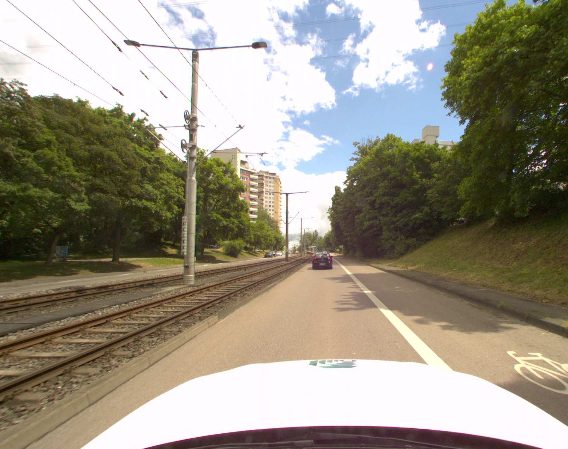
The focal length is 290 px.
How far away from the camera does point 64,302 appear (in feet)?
31.1

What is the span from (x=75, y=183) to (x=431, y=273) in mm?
19944

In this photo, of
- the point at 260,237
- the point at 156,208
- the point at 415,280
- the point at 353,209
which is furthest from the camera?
the point at 260,237

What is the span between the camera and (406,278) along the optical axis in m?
14.6

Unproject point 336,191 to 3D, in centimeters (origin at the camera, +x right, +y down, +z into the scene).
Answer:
(1107, -646, 5860)

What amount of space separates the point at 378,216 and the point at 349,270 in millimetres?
14824

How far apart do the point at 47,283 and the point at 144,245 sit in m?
29.3

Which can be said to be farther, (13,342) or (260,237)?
(260,237)

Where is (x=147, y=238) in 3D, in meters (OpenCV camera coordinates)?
(-19.40, 2.28, 46.31)

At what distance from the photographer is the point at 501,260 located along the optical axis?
11.7 metres

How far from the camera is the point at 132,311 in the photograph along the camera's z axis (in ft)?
25.6

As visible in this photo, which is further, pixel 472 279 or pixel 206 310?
pixel 472 279

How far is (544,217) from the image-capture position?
14142mm

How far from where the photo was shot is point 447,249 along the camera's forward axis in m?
20.0

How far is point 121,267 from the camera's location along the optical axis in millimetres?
26039

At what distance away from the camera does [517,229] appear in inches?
585

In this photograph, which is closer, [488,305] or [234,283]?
[488,305]

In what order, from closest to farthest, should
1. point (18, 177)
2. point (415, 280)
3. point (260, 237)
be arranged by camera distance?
point (415, 280)
point (18, 177)
point (260, 237)

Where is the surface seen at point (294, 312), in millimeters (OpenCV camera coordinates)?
(310, 2214, 7263)

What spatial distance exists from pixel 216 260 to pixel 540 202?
4043 cm

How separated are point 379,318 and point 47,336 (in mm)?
6166

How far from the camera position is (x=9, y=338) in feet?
19.4

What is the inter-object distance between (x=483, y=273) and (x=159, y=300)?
1205cm
